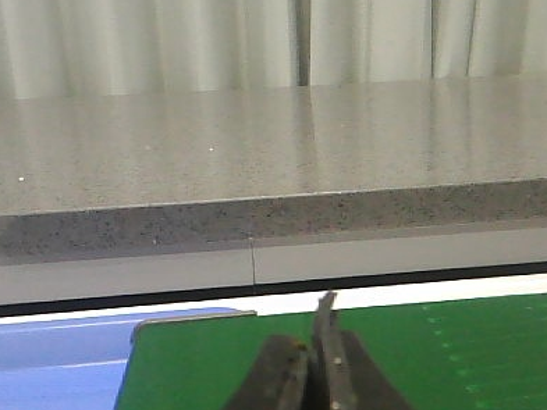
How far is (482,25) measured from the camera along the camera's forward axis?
3.733 feet

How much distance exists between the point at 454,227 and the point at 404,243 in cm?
4.7

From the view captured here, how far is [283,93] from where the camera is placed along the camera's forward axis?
3.576 ft

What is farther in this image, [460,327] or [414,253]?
[414,253]

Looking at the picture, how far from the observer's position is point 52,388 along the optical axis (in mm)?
502

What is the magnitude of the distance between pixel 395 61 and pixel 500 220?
606 mm

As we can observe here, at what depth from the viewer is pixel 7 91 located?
113.3 centimetres

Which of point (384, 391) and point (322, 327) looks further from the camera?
point (322, 327)

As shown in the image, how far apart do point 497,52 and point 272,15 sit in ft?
1.29

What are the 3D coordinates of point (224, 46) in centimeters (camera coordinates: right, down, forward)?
(-7.8, -25.7, 111.9)

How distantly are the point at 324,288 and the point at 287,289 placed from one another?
0.04 meters

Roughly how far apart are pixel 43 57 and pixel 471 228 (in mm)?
790

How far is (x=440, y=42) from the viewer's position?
114.3cm

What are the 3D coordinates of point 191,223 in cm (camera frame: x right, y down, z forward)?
(-7.1, 1.6, 59.9)

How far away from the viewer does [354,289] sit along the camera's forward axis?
2.045 ft

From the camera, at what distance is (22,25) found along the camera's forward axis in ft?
3.59

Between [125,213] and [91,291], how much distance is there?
84 millimetres

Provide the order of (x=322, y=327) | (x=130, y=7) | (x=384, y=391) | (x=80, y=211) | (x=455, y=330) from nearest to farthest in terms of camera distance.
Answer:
(x=384, y=391) → (x=322, y=327) → (x=455, y=330) → (x=80, y=211) → (x=130, y=7)

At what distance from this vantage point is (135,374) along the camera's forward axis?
39.1cm

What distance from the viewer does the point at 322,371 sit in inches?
3.98

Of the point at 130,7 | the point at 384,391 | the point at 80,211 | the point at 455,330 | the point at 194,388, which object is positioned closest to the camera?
the point at 384,391

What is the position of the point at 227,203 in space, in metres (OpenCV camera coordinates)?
(-0.040, -0.001, 0.594)

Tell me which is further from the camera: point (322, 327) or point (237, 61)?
point (237, 61)
